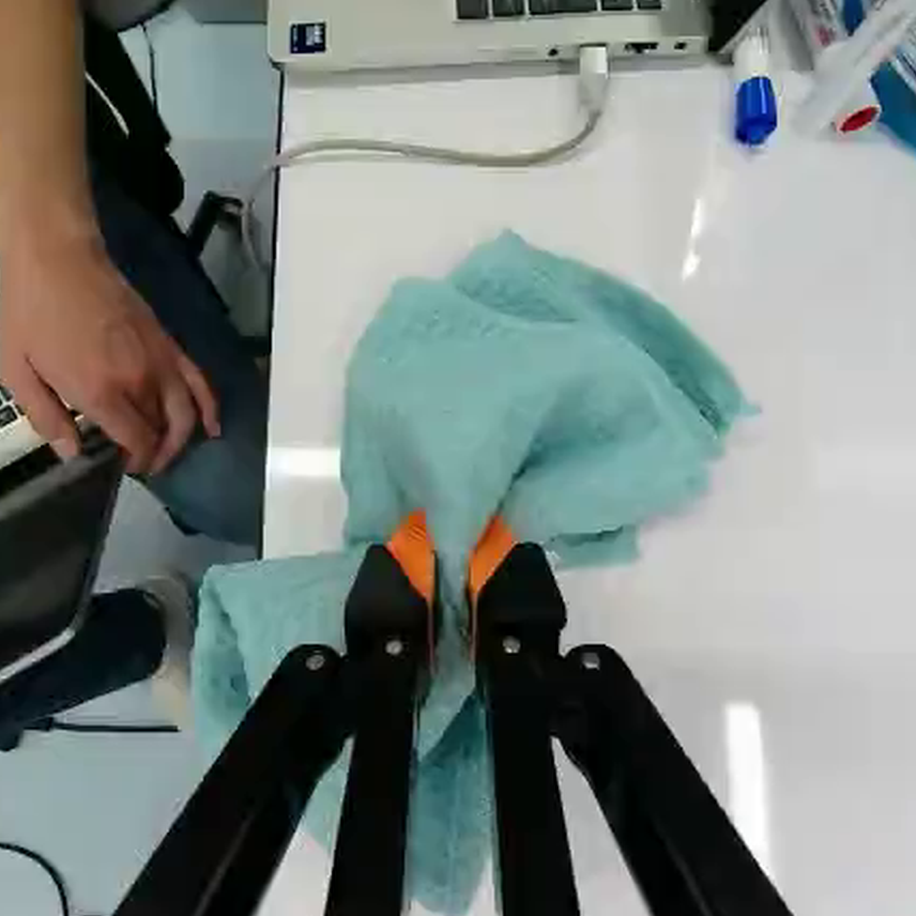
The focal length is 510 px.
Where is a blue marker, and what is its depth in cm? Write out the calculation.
Location: (756, 101)
Edges: (755, 31), (755, 146)
Size in the image = 146 − 31 = 115 px
True size ≈ 5.7 cm
Distance from the camera = focal length × true size ÷ size in the image = 510 × 5.7 ÷ 115 = 25.3 cm
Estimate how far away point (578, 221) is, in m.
0.243
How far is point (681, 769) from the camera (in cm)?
9.8
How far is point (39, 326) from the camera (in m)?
0.295
